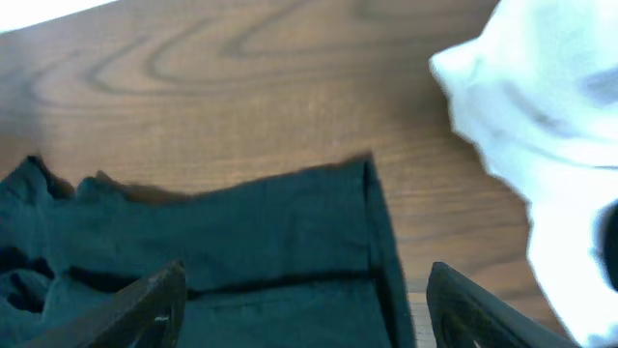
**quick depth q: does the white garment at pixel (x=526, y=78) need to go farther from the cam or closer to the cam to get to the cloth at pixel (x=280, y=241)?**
farther

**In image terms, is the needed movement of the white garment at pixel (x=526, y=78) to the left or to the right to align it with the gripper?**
left

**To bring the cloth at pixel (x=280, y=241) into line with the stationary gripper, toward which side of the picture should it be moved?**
right

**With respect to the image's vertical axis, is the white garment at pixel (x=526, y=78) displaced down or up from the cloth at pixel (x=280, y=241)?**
up

